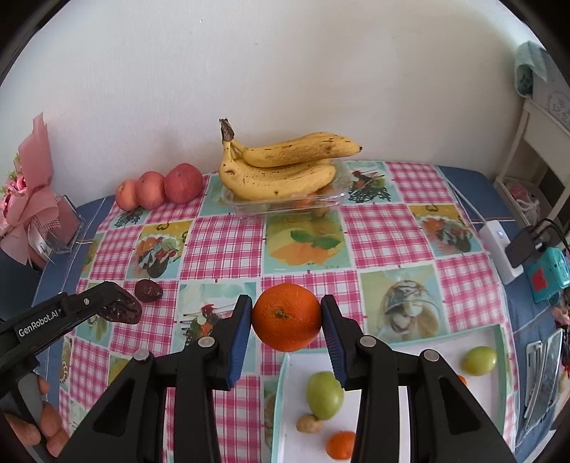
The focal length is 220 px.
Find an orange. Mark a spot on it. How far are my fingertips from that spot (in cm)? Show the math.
Where the fingertips would meet: pixel (285, 304), depth: about 12.9 cm
Orange: pixel (285, 314), depth: about 10.7 cm
Forward = object depth - fingertip depth = 10.7 - 12.9 = -2.2 cm
Right of the fingertips: about 0.0 cm
Down from the fingertips: about -0.1 cm
Total distance = sqrt(forward^2 + right^2 + down^2) = sqrt((-2.2)^2 + 0.0^2 + (-0.1)^2) = 2.2 cm
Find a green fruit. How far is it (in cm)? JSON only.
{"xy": [325, 394], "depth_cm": 16.6}
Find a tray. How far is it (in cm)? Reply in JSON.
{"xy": [288, 404], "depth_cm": 19.0}
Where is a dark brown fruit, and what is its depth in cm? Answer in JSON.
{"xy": [147, 290], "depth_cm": 25.9}
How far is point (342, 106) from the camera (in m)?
0.33
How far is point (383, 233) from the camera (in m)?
0.30
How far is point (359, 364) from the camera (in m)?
0.07
